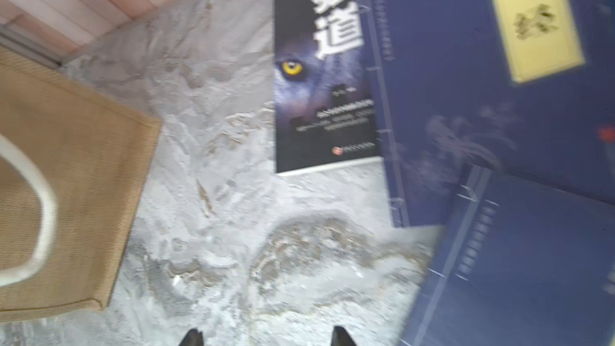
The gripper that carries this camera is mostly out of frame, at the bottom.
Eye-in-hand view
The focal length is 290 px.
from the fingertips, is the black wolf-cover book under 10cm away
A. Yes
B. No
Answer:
B
